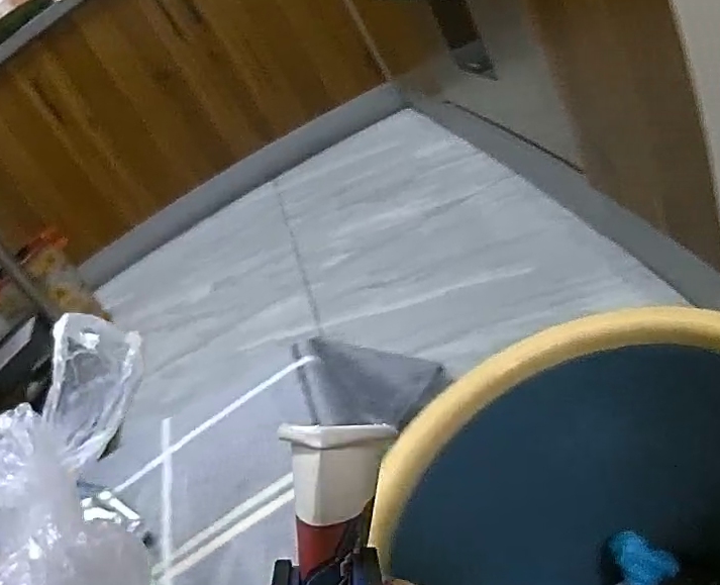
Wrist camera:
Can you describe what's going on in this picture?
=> A gripper at the bottom edge holds a white and red item that looks like a squashed paper cup, next to a large container with a yellow rim and a dark inside. Clear plastic bags are on the left, and a grey mat with pale lines lies on the streaky grey floor. Wooden cabinet fronts stand along the back.
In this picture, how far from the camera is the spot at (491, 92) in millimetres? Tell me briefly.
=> It's 988 millimetres away.
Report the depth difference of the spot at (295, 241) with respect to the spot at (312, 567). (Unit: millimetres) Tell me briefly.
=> It's 1236 millimetres deeper.
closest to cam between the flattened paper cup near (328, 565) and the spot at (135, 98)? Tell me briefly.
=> The flattened paper cup near (328, 565), it seems.
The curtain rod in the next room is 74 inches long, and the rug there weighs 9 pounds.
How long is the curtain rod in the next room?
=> 74 inches
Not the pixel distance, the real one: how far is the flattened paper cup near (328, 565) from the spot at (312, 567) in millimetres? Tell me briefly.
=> Around 3 millimetres, point to point.
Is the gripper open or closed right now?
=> Closed on an item
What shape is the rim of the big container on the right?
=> Round
